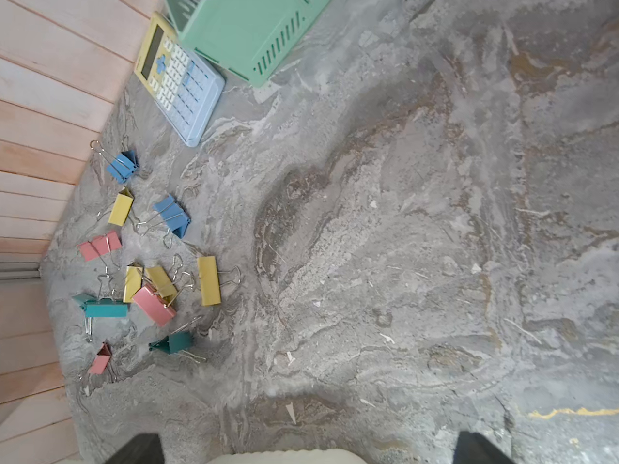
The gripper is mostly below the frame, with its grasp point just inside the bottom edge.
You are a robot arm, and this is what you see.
The lateral move that lines the hand up with the pink clip at <147, 300> is 210 millimeters left.
The lateral move that lines the hand up with the calculator at <176, 73> is 160 millimeters left.
Moving straight along its axis, the tool tip reaches the level of the calculator at <176, 73> after 369 millimeters.
Counting only the direction the gripper points, the pink clip at <147, 300> is ahead of the jaw tips by 286 millimeters.
Judging by the wrist camera, the tool tip reaches alignment with the calculator at <176, 73> by moving up.
